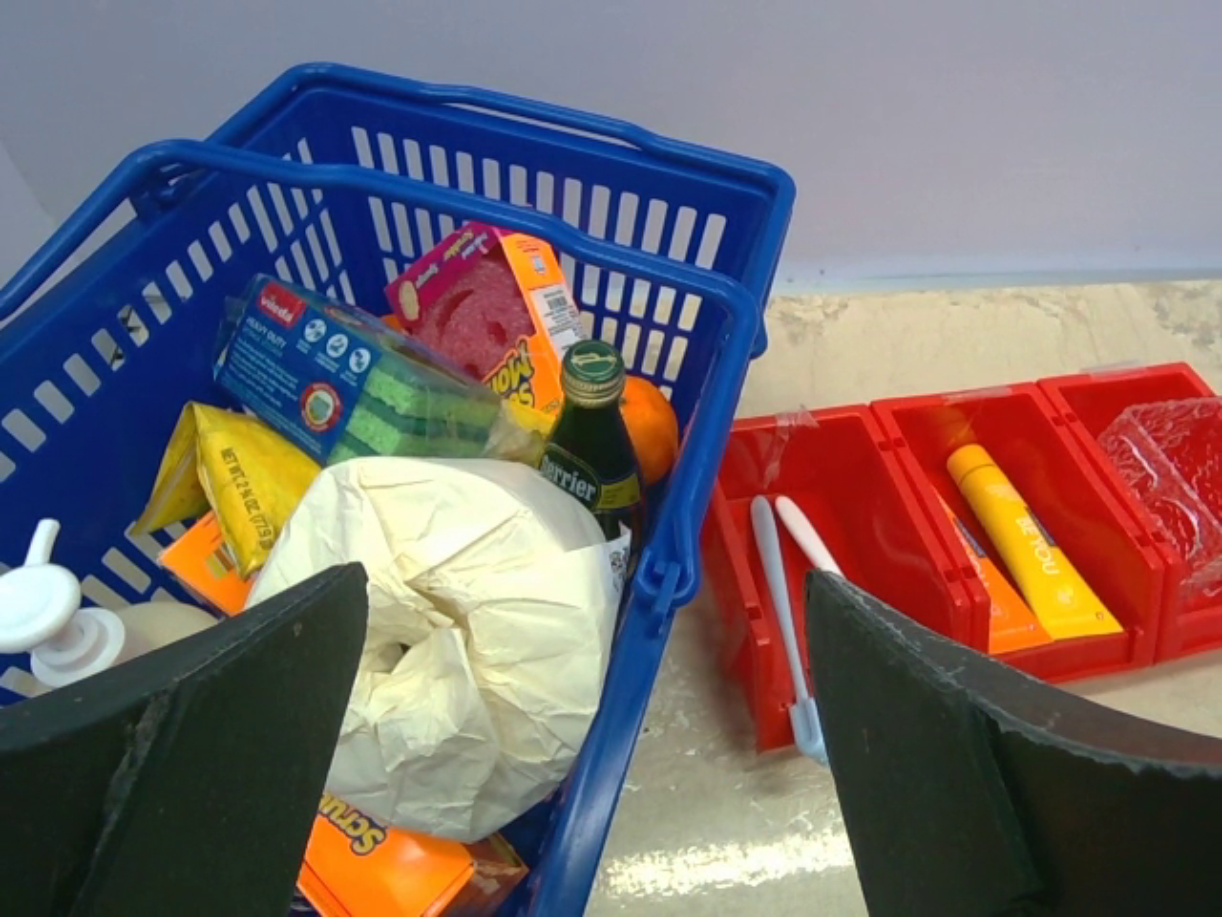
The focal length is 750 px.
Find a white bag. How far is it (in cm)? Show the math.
Pixel: (493, 574)
Endpoints: (386, 819), (465, 461)
Apparent size = √((465 − 386)² + (819 − 461)²) = 367 px
True size ≈ 10.8 cm
Distance from the camera = focal length × true size ÷ apparent size = 750 × 10.8 ÷ 367 = 22.1 cm
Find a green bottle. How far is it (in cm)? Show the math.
Pixel: (587, 463)
Endpoints: (543, 457), (630, 445)
Apparent size = √((630 − 543)² + (457 − 445)²) = 88 px
True size ≈ 4.2 cm
Distance from the camera = focal length × true size ÷ apparent size = 750 × 4.2 ÷ 88 = 35.8 cm
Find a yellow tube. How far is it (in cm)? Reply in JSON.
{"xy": [1054, 587], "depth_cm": 43.2}
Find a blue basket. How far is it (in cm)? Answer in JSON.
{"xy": [104, 358], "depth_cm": 32.7}
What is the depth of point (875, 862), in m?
0.106
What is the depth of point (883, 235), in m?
0.641
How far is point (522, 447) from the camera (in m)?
0.391
